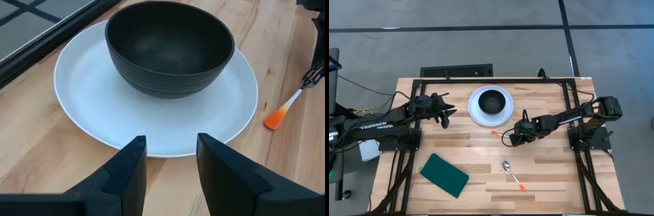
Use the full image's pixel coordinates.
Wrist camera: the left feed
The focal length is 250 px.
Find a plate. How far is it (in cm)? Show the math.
Position in the image: (84, 107)
Endpoints: (54, 74), (253, 114)
Span in the image = sqrt((253 - 54)^2 + (114 - 74)^2) = 203 px
Real span: about 24.1 cm
Depth = focal length * real span / span in the image = 250 * 24.1 / 203 = 29.7 cm
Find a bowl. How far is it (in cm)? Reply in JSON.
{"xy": [167, 46], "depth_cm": 33.9}
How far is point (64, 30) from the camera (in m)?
0.369
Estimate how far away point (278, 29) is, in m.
0.460
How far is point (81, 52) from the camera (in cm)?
35.4
